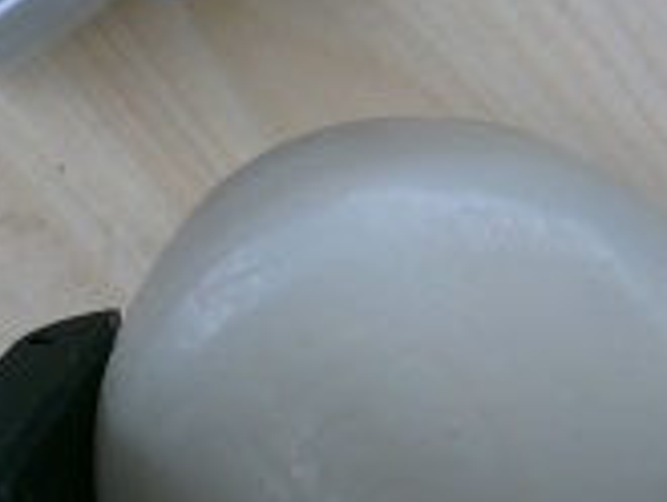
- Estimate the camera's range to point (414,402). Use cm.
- Close to 7 centimeters.
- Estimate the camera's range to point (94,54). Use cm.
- Close to 19 centimeters.
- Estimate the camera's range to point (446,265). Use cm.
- Close to 7 centimeters.
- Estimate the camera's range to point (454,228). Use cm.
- Close to 7 centimeters.
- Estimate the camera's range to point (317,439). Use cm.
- Close to 7 centimeters.
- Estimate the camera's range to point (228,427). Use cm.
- Close to 7 centimeters.
